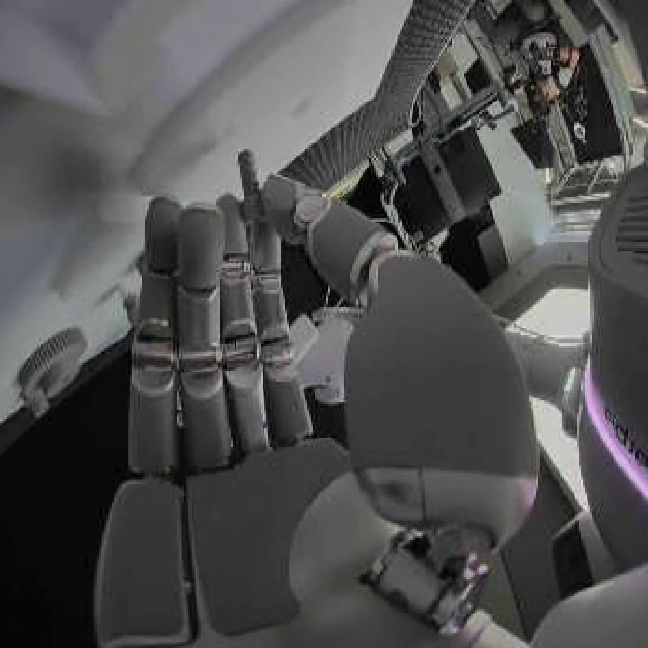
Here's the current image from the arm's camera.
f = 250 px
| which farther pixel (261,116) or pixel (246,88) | Pixel (261,116) |
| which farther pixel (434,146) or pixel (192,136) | Pixel (434,146) |
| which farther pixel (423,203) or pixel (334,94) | Pixel (423,203) |
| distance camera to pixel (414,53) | 6.4 inches |
